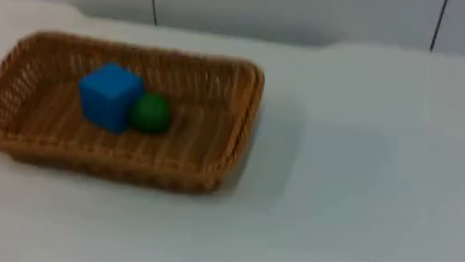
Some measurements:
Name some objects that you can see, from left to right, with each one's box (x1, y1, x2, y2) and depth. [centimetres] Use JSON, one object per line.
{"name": "blue cube", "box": [78, 63, 144, 133], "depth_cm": 59.5}
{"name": "green ball", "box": [129, 93, 170, 133], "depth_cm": 60.9}

